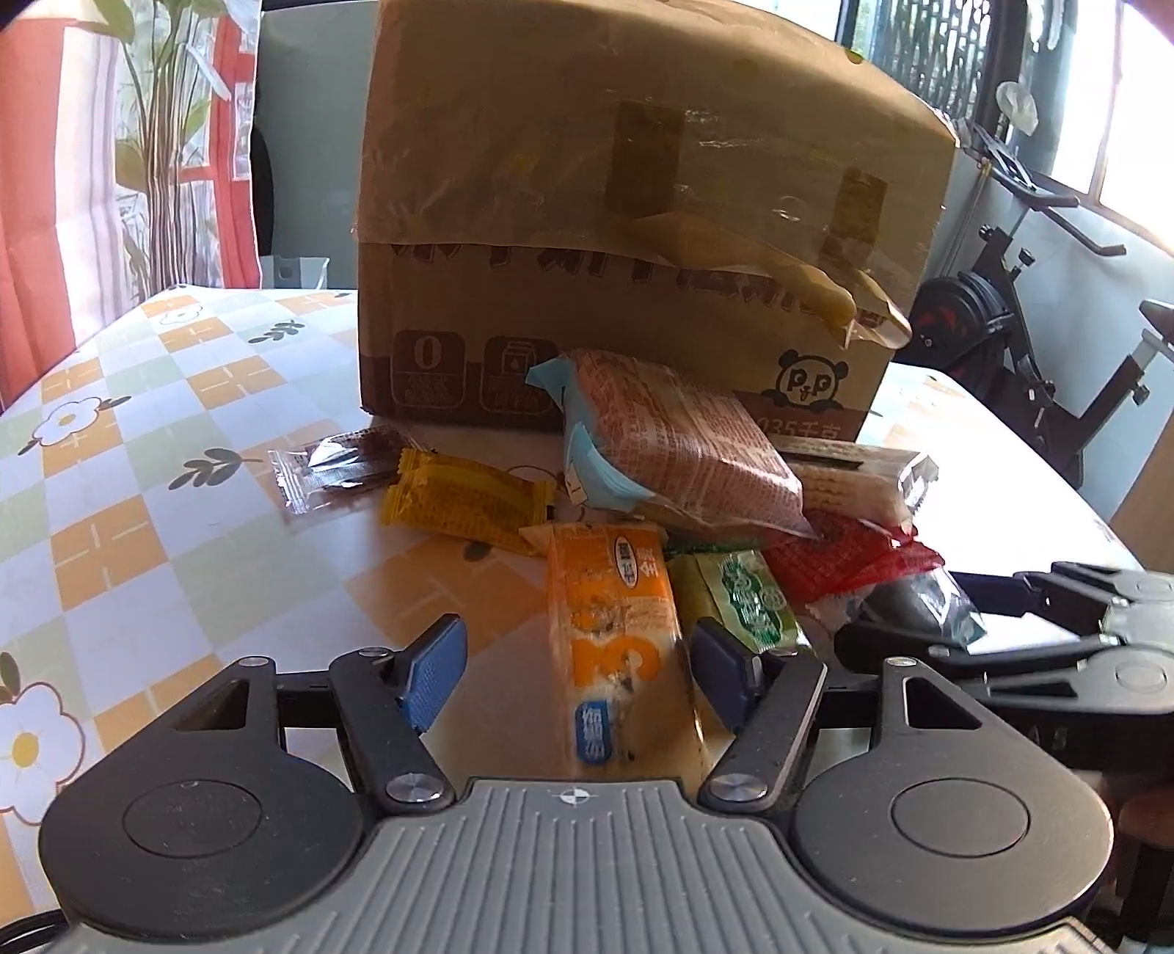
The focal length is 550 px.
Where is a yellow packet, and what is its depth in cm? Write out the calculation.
Location: (461, 498)
Edge pixels: (392, 484), (547, 518)
Span in the image = sqrt((547 - 392)^2 + (518 - 484)^2) = 159 px
True span: about 6.5 cm
Distance = focal length * true span / span in the image = 550 * 6.5 / 159 = 22.5 cm
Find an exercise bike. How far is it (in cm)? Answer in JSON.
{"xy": [963, 321], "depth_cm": 127.7}
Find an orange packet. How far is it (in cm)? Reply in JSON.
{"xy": [613, 608], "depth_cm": 16.0}
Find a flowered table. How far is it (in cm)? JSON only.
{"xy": [147, 455], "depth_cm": 22.3}
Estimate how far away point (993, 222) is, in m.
1.29
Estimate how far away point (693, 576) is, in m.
0.20
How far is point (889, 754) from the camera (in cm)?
6.1
